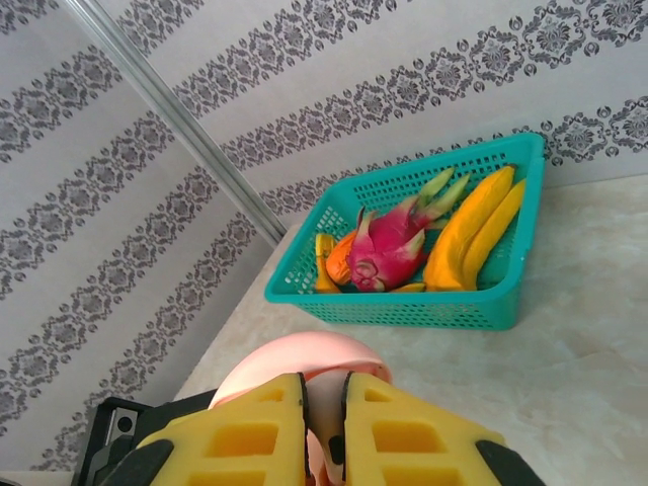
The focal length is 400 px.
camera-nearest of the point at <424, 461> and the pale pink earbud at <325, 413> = The point at <424, 461>.
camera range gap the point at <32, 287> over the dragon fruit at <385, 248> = 3.5 in.
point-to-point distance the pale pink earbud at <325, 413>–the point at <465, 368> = 15.4 in.
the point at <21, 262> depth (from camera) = 23.6 in.
